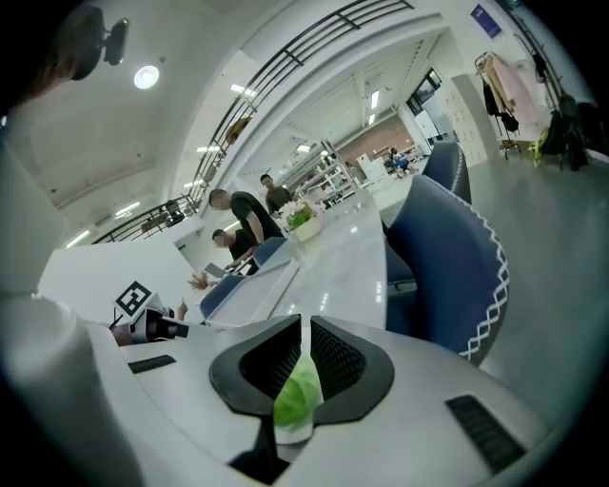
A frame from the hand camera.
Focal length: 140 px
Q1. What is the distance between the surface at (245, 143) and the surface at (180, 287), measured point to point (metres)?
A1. 3.20 metres.

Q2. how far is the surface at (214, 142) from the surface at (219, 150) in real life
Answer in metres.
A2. 0.26 metres.

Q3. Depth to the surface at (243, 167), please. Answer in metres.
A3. 3.00 metres.

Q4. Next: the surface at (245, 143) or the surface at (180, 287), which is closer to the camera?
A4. The surface at (180, 287).

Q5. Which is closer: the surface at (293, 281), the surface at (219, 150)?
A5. The surface at (293, 281).

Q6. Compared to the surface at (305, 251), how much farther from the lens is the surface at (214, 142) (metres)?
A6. 2.33 metres.

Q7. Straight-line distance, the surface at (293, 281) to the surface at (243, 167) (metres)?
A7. 3.56 metres.

